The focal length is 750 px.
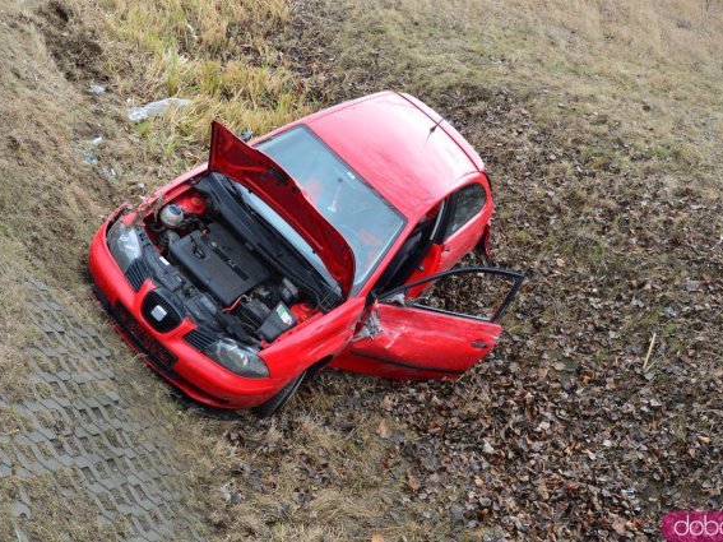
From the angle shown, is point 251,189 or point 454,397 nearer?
point 251,189

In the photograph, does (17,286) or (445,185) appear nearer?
(17,286)

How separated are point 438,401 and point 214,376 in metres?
2.29

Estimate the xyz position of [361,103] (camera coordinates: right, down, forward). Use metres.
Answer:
(0.00, -1.56, 6.98)

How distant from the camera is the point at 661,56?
45.9ft

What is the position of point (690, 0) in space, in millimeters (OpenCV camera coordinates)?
(7648, -6285, 17356)

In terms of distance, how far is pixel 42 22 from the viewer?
28.2ft

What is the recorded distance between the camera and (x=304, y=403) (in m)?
5.95

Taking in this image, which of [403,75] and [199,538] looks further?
[403,75]

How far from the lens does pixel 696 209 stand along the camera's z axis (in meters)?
8.55

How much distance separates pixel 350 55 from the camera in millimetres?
11719

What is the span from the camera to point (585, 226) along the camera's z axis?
842cm

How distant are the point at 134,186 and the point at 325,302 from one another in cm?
298

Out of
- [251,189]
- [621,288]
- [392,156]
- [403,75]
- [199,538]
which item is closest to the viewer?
[199,538]

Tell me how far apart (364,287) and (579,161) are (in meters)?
4.96

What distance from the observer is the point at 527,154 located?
946 centimetres

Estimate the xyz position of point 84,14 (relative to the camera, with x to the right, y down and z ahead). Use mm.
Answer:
(-3463, -3207, 9360)

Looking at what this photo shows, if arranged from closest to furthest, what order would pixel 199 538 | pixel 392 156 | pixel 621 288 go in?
1. pixel 199 538
2. pixel 392 156
3. pixel 621 288

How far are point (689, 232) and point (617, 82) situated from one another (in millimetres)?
4671

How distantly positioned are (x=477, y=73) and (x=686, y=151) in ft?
10.6

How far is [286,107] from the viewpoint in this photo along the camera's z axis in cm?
1000

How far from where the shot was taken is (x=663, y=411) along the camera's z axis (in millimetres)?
6540

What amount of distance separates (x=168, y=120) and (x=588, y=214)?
4.95m
